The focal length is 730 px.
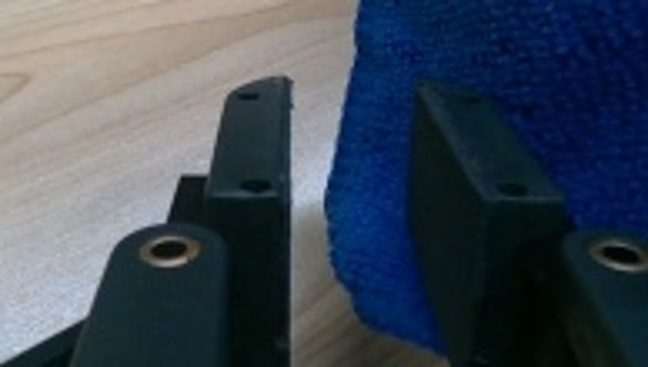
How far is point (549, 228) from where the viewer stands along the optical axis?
0.076m

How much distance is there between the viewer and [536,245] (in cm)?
7.6

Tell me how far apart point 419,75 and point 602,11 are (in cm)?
2.7

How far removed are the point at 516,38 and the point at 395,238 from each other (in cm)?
3.5

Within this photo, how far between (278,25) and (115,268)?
12.7 cm

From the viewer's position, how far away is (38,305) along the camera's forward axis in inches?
5.44

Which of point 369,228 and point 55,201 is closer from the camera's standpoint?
point 369,228

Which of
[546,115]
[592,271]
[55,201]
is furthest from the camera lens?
[55,201]

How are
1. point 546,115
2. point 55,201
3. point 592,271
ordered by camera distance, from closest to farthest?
point 592,271
point 546,115
point 55,201

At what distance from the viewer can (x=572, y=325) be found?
68 millimetres

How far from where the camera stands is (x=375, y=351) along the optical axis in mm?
148

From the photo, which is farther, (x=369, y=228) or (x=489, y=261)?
(x=369, y=228)

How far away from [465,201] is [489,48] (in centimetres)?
2.8

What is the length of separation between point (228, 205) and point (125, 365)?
2.4 cm

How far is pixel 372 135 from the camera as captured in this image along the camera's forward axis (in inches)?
4.81

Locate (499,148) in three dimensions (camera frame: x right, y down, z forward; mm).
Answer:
(20, -4, 84)

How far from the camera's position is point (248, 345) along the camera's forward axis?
0.083 m

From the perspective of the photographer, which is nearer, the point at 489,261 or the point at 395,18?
the point at 489,261

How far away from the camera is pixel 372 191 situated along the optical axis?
0.119m

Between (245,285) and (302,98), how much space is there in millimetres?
100

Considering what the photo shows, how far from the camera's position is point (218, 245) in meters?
0.072

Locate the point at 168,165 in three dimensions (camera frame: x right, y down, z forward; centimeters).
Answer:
(-3.4, -0.4, 15.9)

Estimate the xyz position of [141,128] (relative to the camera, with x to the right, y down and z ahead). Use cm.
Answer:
(-4.1, -1.3, 16.2)
